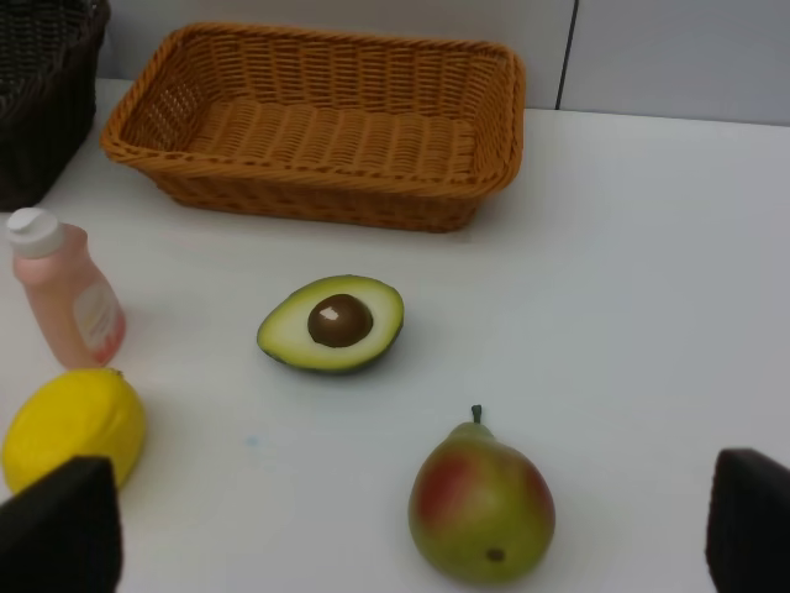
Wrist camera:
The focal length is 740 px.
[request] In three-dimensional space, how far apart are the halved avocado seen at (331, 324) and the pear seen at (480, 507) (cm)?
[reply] 15.2
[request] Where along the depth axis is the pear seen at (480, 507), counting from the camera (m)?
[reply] 0.347
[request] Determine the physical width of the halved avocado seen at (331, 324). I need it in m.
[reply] 0.090
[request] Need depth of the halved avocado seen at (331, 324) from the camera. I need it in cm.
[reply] 44.9
